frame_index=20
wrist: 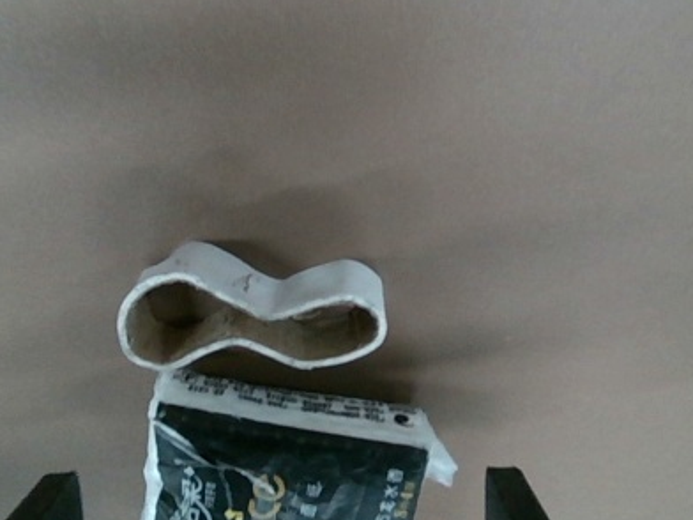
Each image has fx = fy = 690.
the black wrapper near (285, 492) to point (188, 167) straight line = 89 mm
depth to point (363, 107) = 165 mm
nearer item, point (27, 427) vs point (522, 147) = Point (522, 147)
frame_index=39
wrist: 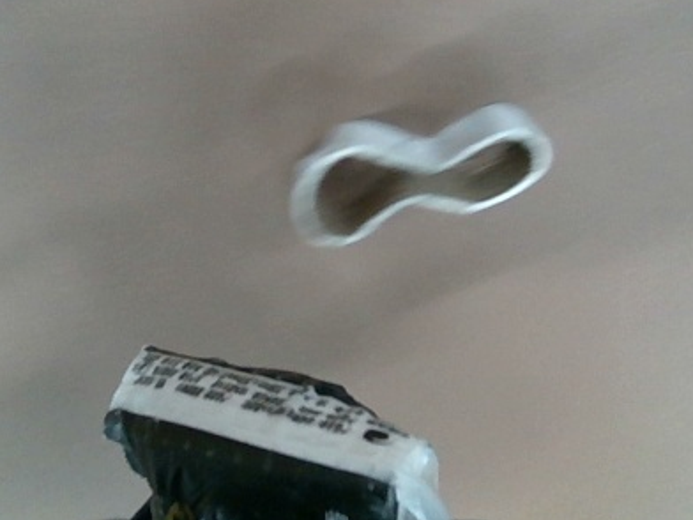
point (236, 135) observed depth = 195 mm
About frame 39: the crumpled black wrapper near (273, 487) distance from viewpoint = 105 mm
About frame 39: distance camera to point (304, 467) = 103 mm
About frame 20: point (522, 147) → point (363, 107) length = 41 mm
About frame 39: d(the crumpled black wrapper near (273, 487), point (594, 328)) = 163 mm
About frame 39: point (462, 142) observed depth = 188 mm
